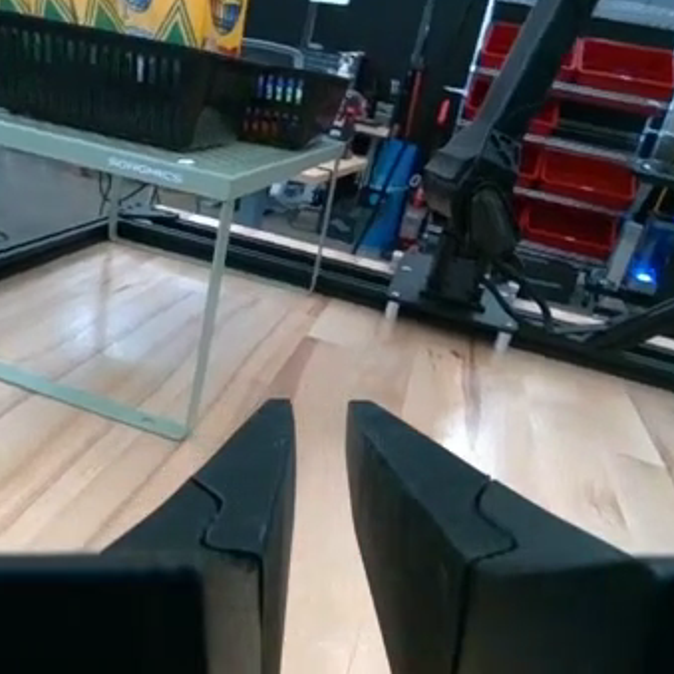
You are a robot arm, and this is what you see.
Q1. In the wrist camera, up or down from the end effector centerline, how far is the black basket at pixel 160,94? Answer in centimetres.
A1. Up by 5.2 centimeters

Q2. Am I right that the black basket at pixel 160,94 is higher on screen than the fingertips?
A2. Yes

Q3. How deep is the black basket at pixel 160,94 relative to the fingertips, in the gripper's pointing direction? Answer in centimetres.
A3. ~26.6 centimeters

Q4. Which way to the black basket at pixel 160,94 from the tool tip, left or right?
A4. Left

